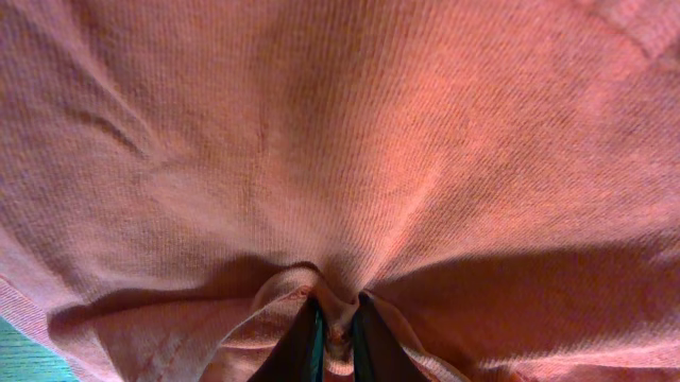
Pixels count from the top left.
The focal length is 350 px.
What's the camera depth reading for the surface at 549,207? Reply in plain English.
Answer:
The surface at 549,207 lies at roughly 3.3 in from the camera.
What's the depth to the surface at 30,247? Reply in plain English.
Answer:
The distance between the lens and the surface at 30,247 is 3.5 in.
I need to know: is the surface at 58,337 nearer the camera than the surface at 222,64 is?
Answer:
no
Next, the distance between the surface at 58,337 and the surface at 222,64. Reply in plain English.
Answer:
The 3D distance between the surface at 58,337 and the surface at 222,64 comes to 4.1 in.
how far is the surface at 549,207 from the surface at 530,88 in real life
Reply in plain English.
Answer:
Taking depth into account, the surface at 530,88 and the surface at 549,207 are 1.2 in apart.
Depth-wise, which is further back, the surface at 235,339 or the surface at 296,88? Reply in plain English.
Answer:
Of the surface at 235,339 and the surface at 296,88, the one with the larger depth is the surface at 235,339.
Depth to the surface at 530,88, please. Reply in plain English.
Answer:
The surface at 530,88 appears at a camera distance of 2.8 in.
